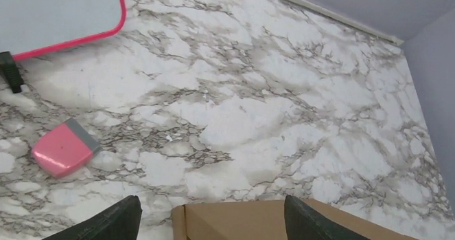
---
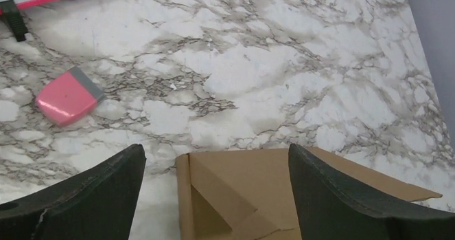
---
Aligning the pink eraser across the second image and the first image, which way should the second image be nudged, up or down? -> down
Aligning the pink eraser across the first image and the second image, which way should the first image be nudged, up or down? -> up
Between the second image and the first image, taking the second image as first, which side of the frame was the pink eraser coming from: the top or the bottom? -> the top
